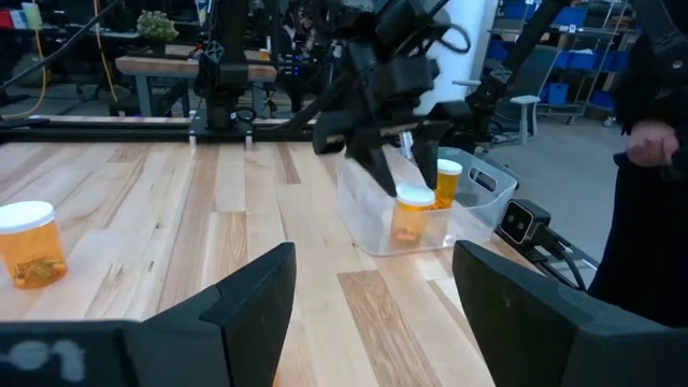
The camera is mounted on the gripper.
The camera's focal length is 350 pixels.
the surface at column 472, row 345-to-basket located at column 473, row 210 depth gap:
11.3 centimeters
the surface at column 304, row 117/the surface at column 233, row 324 closer to camera:
the surface at column 233, row 324
the surface at column 557, row 170 distance from lens:
305.2 centimeters
the surface at column 447, row 162 z-depth:
46.2 centimeters
the surface at column 130, row 60 range from camera:
166.9 centimeters
estimated depth of the surface at column 163, row 210:
45.0 centimeters
